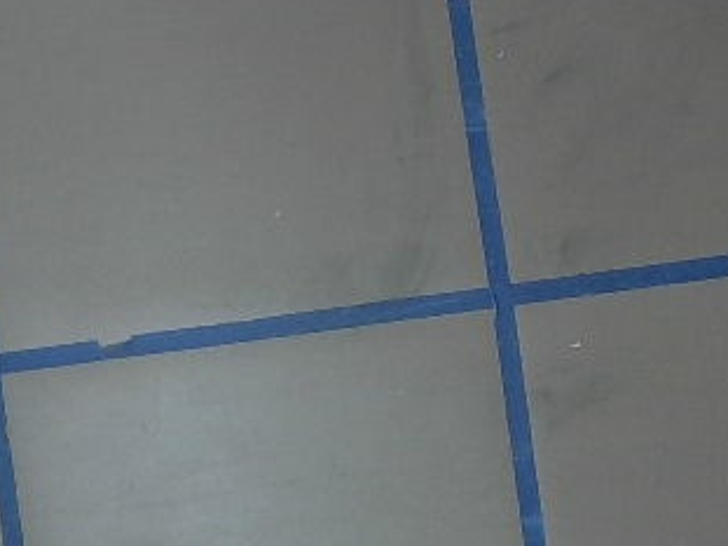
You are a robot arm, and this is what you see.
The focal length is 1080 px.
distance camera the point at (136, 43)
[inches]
20.1 inches
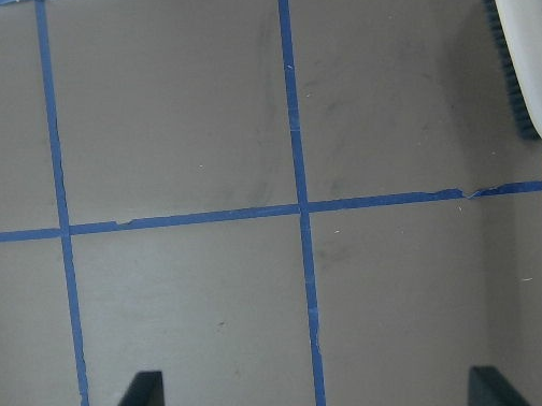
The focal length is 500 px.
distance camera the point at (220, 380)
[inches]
20.2 inches
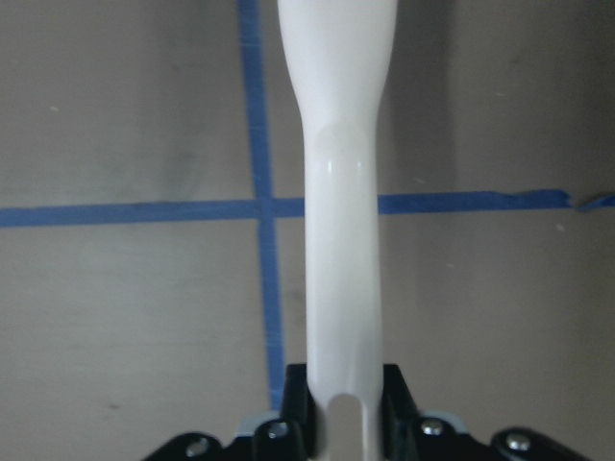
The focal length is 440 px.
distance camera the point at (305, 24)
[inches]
5.3 inches
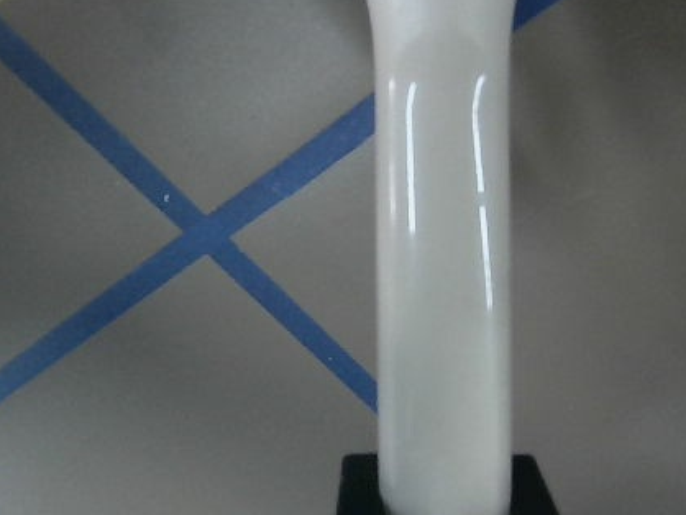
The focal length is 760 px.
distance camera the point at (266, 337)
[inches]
10.4 inches
